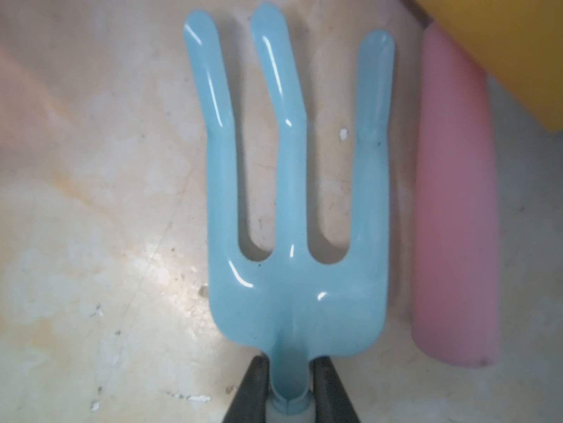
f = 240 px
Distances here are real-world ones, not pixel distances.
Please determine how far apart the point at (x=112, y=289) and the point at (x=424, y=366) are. roughly 12.9 centimetres
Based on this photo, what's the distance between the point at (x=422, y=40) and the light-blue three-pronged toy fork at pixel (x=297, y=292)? roughly 9.6 centimetres
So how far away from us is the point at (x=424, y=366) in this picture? roughly 9.1 centimetres
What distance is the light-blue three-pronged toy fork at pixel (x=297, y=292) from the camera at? roughly 8.2 centimetres
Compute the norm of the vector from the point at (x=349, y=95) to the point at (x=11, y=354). roughly 16.6 centimetres
